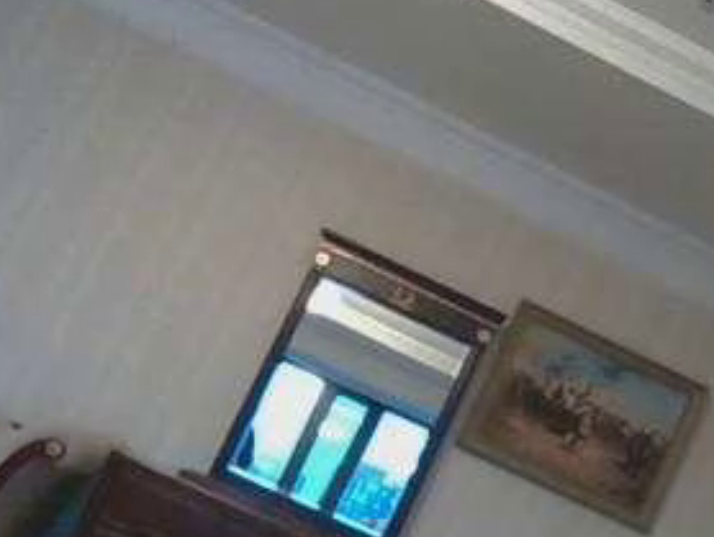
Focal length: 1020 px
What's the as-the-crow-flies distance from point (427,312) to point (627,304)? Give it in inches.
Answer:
30.2
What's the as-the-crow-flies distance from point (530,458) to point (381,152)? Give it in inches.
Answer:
49.9
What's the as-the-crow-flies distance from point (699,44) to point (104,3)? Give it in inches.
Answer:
87.5
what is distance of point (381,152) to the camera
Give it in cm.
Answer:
390.6
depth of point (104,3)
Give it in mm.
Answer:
4021
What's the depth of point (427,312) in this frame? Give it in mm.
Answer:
3738
